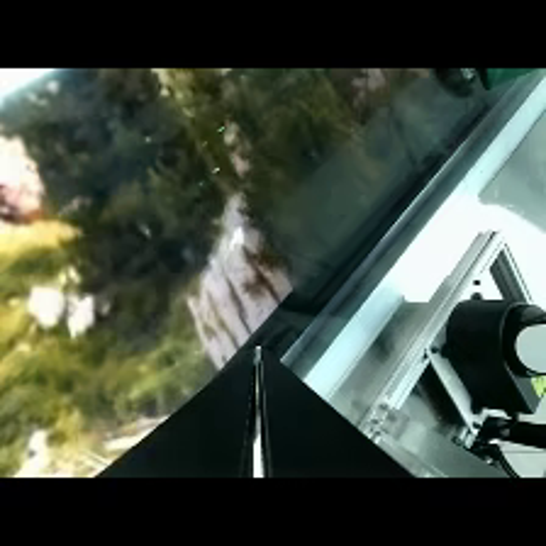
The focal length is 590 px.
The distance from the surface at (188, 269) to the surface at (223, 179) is 94 mm.
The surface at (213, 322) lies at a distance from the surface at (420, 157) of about 379 mm.
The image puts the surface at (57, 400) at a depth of 446 mm.
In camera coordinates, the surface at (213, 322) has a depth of 539 mm.
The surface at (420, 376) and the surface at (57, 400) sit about 447 mm from each other.
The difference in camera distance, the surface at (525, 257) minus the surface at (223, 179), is 340 mm.
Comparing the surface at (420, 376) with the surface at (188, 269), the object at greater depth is the surface at (420, 376).
